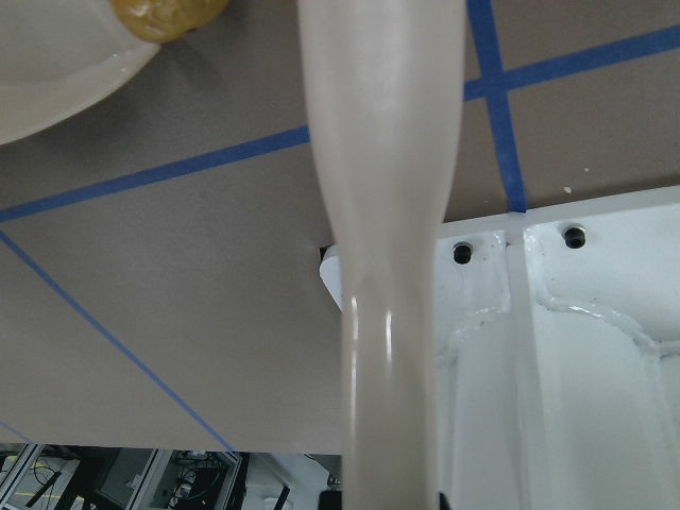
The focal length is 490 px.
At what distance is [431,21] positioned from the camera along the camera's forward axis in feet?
0.514

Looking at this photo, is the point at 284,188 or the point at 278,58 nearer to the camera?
the point at 278,58

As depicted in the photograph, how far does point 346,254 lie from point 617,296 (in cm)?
22.9

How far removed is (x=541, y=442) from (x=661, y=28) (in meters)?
0.190

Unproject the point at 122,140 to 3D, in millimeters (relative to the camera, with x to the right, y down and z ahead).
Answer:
(-135, -69, 303)

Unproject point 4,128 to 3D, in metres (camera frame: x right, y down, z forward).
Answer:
(-0.180, -0.067, 0.262)

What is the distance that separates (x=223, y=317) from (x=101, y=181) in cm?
14.9

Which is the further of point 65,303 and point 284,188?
point 65,303

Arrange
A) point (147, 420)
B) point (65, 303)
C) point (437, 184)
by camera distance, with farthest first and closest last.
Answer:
point (147, 420) > point (65, 303) > point (437, 184)

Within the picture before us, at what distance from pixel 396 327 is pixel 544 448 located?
153 millimetres

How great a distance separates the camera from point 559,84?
0.744 ft

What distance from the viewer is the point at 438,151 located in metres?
0.147

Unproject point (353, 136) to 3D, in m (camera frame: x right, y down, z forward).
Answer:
(0.004, -0.034, 0.143)

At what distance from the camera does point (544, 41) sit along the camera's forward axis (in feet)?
0.705

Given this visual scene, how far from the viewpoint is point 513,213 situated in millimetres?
280

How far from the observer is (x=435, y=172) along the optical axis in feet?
0.477

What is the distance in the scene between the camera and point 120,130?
11.69 inches

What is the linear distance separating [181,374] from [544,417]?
1.259ft

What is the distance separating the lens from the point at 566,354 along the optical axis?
0.953ft

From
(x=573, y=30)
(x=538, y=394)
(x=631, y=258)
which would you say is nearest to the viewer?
(x=573, y=30)

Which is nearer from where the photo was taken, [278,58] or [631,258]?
[278,58]

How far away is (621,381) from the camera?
0.288m

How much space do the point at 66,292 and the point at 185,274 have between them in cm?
13.7
